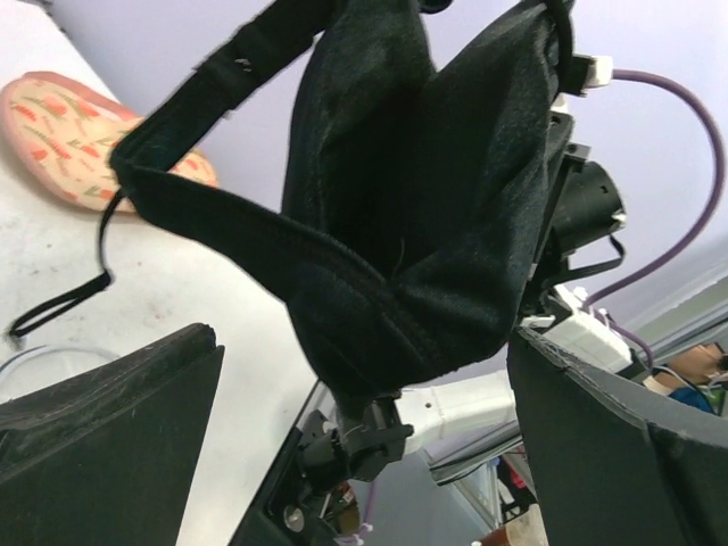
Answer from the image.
Q: How far away does the surface at (127, 347) sit from the point where this was shot? Report lengths in metres. Return JSON.
A: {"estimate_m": 0.512}
Q: Of the surface at (637, 469) and the surface at (250, 519), which lies nearer to the camera? Return JSON.
A: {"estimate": "surface at (637, 469)"}
Q: How far does the camera sit from the surface at (281, 171)? Report lengths in metres. Return JSON.
A: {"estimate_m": 0.815}
